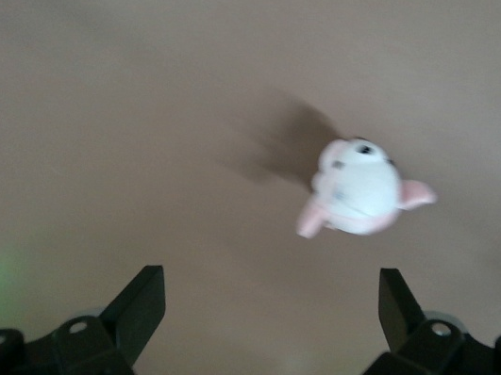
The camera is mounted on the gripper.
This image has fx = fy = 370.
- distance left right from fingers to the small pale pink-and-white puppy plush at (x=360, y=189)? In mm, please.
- 85 mm to the right
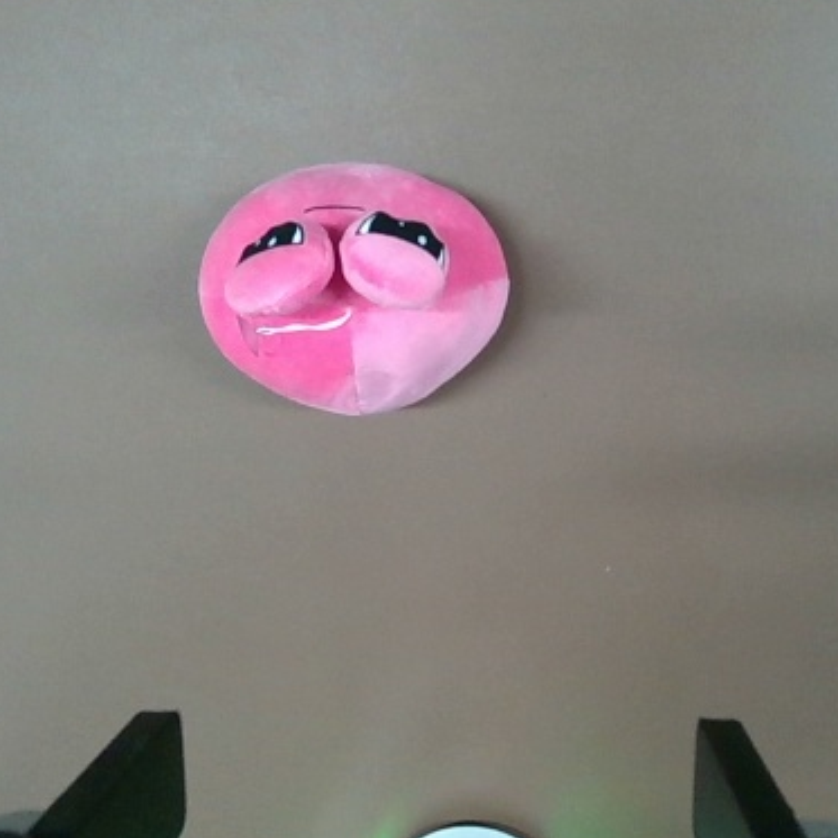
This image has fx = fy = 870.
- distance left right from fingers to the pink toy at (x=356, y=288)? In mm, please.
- 63 mm to the left
